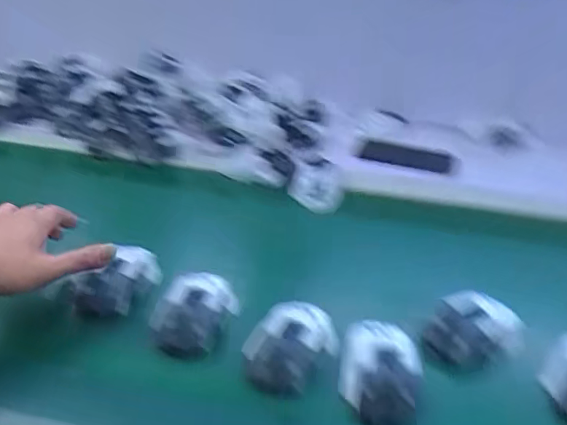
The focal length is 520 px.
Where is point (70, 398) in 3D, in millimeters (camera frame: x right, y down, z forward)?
(-192, 167, 468)

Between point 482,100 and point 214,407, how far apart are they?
999mm

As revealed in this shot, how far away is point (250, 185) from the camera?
0.809 meters

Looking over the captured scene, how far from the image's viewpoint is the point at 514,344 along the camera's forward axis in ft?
1.715

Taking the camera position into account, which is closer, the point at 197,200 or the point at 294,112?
the point at 197,200

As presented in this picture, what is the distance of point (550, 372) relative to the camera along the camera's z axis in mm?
491

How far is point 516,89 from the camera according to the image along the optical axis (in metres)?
1.207

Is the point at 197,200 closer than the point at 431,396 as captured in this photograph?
No

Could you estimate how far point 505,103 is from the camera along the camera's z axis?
4.046 feet

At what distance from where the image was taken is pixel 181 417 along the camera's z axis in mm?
461

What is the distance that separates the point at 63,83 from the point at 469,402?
3.021ft

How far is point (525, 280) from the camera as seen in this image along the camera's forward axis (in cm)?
78.8

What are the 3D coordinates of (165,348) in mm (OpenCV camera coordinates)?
(-117, 134, 513)

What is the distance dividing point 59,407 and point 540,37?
110.5 cm

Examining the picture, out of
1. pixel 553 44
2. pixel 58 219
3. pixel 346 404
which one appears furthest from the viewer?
pixel 553 44

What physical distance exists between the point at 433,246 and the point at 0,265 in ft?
1.902

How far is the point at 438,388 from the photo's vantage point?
479mm

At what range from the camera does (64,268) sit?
0.508 m

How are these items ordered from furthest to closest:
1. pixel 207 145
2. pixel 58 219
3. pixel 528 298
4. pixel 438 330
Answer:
pixel 207 145 > pixel 528 298 > pixel 58 219 > pixel 438 330

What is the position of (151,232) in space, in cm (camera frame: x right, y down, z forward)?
(-23.4, 3.6, 92.2)

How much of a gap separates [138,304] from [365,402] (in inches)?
10.14

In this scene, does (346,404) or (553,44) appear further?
(553,44)

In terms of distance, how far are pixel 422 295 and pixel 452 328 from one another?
36.2 centimetres
